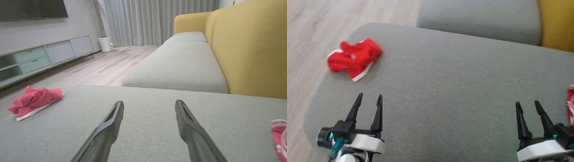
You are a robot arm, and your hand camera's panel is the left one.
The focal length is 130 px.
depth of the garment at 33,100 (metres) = 0.433
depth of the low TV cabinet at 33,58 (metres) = 1.927
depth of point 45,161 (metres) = 0.261
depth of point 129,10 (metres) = 3.797
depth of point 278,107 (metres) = 0.320
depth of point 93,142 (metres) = 0.068
